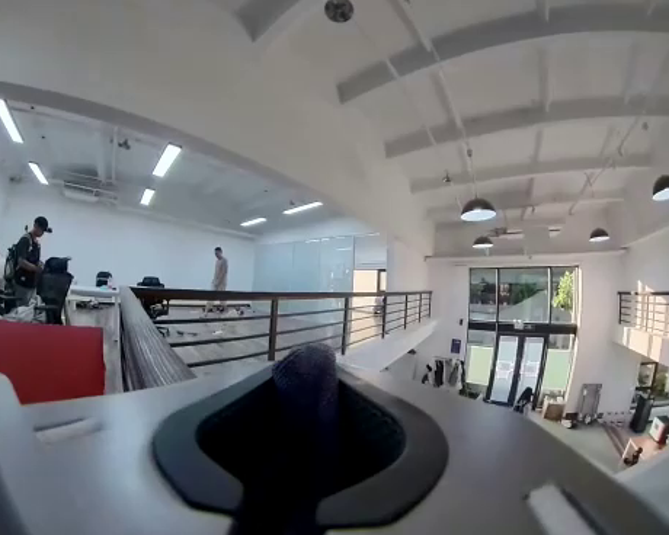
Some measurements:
Prompt: Estimate depth: the spot at (309,89). Tell me briefly.
Response: Estimated at 7.3 feet.

Prompt: If I'm looking through this camera, how far away is the spot at (342,207)? Tell me briefly.
Response: Looks like 9.6 feet.

Prompt: Distance of the spot at (354,150) relative to the spot at (266,162)? Tell me briefly.
Response: Roughly 5.6 feet.

Prompt: Which is closer to where the photo was taken from, the spot at (354,150) or the spot at (479,163)? Answer in a sentence.
Response: That would be the spot at (354,150).

Prompt: From where the camera is, is the spot at (266,162) the more distant one compared to the spot at (307,137)?
Response: no

Prompt: Could you estimate how far the spot at (435,335) is from the camera? Answer in a sentence.
Response: Its depth is about 22.2 feet.

